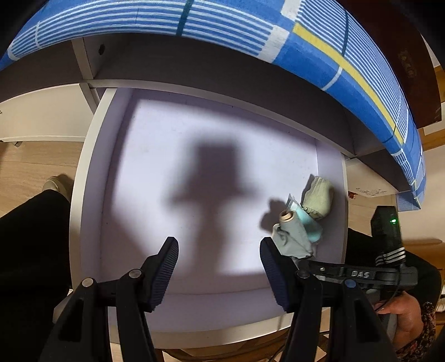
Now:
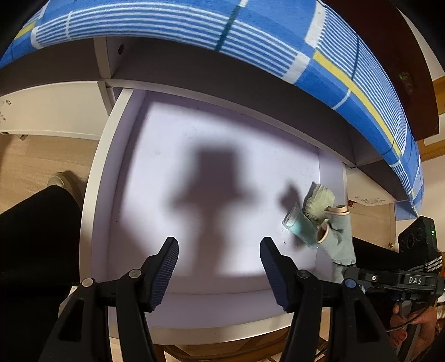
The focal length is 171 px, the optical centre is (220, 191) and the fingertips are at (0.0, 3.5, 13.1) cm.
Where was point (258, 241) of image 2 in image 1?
[258, 240]
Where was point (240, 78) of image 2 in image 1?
[224, 67]
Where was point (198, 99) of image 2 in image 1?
[183, 93]
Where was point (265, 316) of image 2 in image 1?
[266, 316]
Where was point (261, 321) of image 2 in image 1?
[262, 321]
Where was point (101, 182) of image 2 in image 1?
[87, 181]
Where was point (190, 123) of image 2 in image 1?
[178, 118]
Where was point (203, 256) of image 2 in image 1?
[203, 255]
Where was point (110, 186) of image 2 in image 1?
[99, 185]
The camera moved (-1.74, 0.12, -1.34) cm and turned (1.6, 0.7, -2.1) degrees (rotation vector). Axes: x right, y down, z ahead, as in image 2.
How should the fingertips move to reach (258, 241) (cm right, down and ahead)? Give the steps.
Match in image 1: (258, 240)
Lens distortion: small
Without the rotation = (258, 240) rotated by (-1.6, -0.7, 2.1) degrees = (254, 246)
Disparity in y = 246 - 241 = 5 px, too small to triangulate
Depth by eye ≈ 32.4 cm
Right of the camera ≈ 7.5 cm
Down from the camera ≈ 9.8 cm
Offset = (right, down, depth) - fingertips = (7.5, 9.8, 32.4) - (0.0, 3.5, 13.1) = (7.5, 6.3, 19.3) cm
Between the fingers? no
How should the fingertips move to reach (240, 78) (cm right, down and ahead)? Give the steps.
Match in image 1: (224, 67)
Lens distortion: too large to triangulate
Depth by eye ≈ 23.2 cm
Right of the camera ≈ 3.2 cm
Down from the camera ≈ -18.3 cm
Offset = (right, down, depth) - fingertips = (3.2, -18.3, 23.2) - (0.0, 3.5, 13.1) = (3.2, -21.8, 10.1) cm
Between the fingers? no
